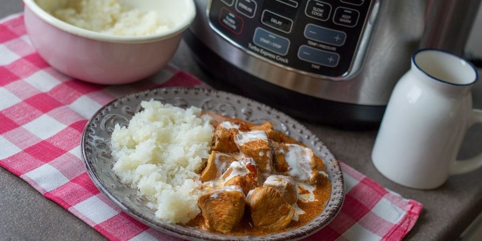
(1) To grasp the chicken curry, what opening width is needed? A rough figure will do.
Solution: 12 cm
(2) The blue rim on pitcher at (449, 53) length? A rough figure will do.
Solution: 7 cm
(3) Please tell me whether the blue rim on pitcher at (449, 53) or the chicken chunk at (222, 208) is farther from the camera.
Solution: The blue rim on pitcher
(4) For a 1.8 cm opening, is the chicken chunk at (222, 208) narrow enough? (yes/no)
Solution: No
